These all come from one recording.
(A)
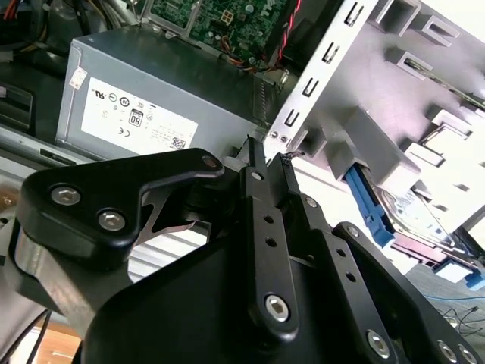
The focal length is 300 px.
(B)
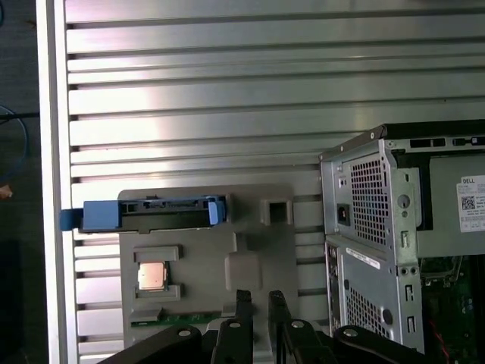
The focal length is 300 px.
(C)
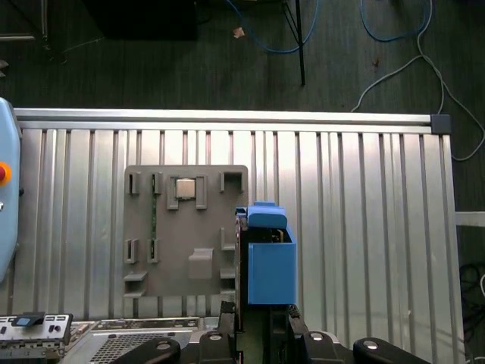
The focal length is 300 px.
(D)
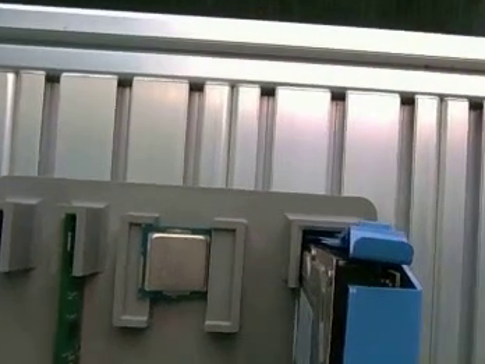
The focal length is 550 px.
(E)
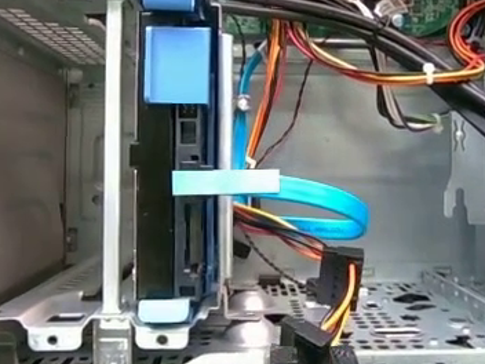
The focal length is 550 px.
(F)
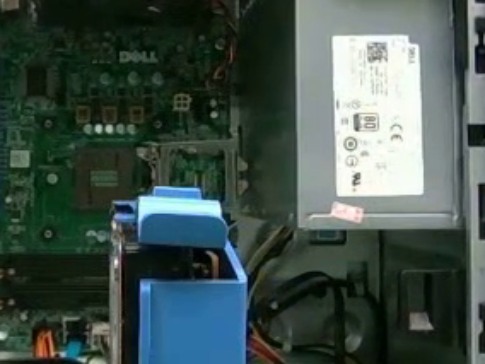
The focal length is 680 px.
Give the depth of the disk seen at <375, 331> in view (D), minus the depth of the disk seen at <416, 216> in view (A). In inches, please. -6.3 inches
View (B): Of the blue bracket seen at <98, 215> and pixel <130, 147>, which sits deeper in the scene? Pixel <130, 147>
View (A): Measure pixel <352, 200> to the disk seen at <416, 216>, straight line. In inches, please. Roughly 5.2 inches
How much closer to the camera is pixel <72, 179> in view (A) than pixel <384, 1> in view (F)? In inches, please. 10.4 inches
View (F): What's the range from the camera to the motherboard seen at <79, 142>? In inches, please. Roughly 17.7 inches
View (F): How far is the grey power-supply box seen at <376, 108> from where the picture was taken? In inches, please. Roughly 13.4 inches
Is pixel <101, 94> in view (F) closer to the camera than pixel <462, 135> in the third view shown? Yes
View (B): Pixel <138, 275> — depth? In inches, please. Roughly 14.0 inches
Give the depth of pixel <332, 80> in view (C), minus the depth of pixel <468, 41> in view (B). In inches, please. 40.7 inches
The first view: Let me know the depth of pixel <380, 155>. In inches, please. Roughly 10.5 inches
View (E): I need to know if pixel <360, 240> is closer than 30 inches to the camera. Yes
